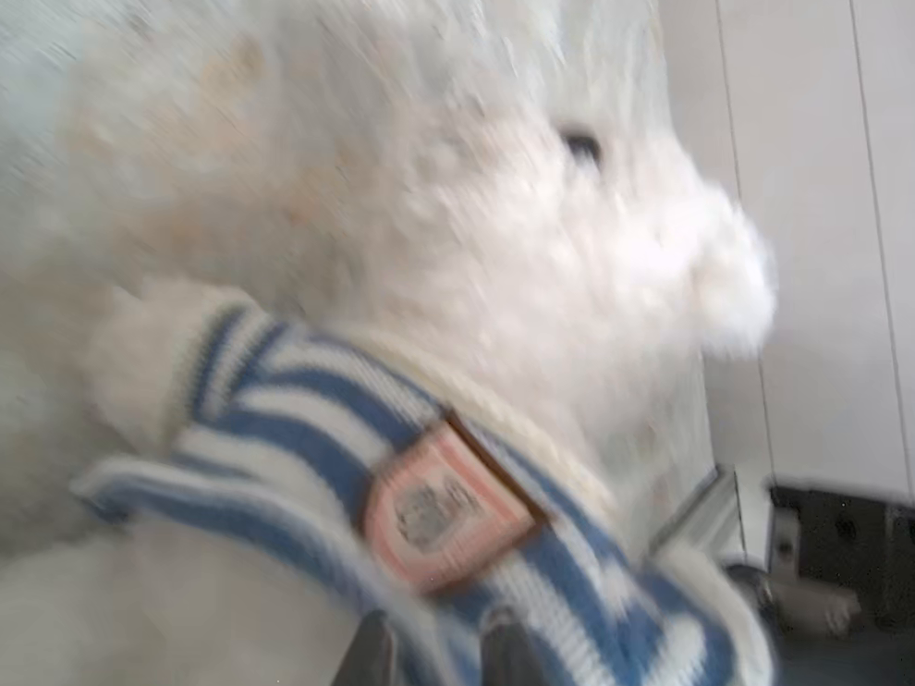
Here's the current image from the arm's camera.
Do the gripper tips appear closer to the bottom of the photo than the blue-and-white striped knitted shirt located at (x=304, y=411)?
yes
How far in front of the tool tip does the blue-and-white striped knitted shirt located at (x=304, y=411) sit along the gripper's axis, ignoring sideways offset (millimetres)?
~55 millimetres
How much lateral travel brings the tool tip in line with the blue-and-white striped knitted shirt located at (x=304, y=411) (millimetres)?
29 millimetres left
